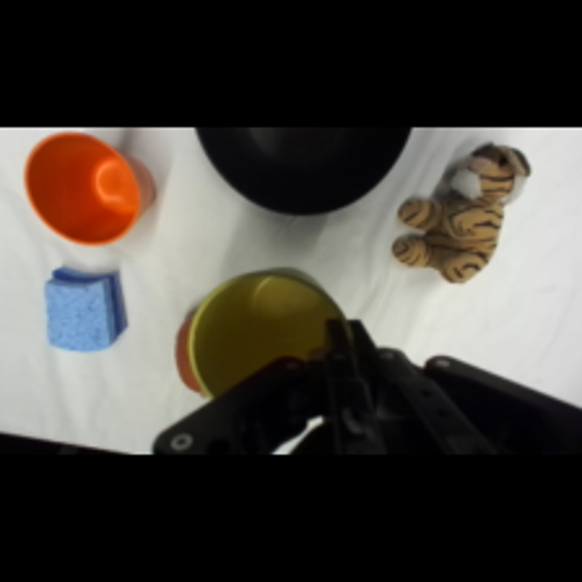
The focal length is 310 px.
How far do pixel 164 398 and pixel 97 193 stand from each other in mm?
248

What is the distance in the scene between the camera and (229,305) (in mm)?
191

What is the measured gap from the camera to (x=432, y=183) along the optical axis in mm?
331

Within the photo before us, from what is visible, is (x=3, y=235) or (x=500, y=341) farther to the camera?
(x=500, y=341)

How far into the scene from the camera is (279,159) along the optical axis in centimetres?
30.5

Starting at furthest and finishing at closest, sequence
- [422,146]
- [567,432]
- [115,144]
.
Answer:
[422,146], [115,144], [567,432]

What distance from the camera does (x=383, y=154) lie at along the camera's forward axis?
0.27m

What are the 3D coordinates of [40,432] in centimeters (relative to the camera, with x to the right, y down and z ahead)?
(-31.7, 17.4, 39.5)

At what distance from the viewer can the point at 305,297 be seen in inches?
8.23

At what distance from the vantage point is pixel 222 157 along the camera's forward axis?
0.26 m

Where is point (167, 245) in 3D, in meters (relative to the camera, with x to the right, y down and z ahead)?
(-0.130, -0.052, 0.328)

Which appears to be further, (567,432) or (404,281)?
(404,281)

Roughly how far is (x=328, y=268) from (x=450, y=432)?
285 mm

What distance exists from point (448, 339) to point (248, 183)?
1.016 ft

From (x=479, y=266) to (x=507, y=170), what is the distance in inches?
3.46

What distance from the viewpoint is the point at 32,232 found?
0.31 metres

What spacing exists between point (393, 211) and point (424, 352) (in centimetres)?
18.6

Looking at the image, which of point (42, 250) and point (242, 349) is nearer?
point (242, 349)

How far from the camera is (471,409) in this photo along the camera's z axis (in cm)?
10.5

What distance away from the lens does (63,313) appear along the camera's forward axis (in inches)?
11.95

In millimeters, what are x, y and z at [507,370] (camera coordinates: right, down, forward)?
(292, 102, 426)

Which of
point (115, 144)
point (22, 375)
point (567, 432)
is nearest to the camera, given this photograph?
point (567, 432)

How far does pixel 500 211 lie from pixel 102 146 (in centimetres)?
35.1
